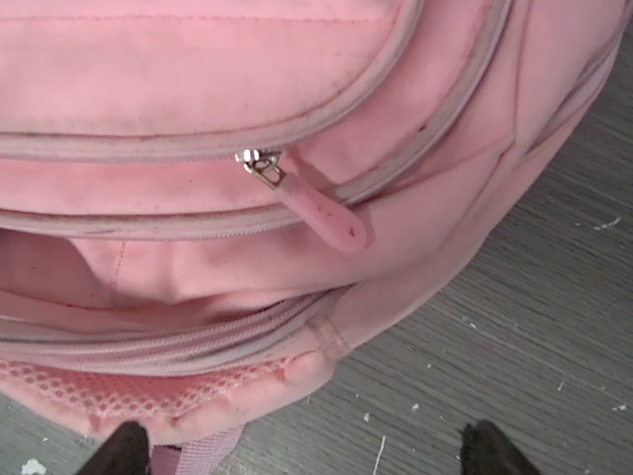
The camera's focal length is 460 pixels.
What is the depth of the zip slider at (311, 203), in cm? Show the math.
Real span ≈ 3.9 cm
Edge pixels: (248, 149), (363, 248)
Apparent span = √((363 − 248)² + (248 − 149)²) = 152 px
Distance from the camera = focal length × real span / apparent span = 460 × 3.9 / 152 = 11.8 cm
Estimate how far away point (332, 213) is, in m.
0.12
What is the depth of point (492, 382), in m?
0.20
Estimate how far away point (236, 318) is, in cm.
14.0
